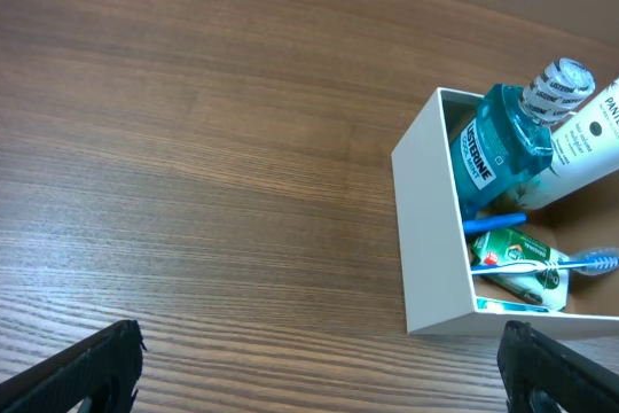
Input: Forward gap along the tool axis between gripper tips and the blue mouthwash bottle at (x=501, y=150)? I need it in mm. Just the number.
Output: 195
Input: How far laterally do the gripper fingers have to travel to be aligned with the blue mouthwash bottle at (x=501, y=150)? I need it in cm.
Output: right: 13.3
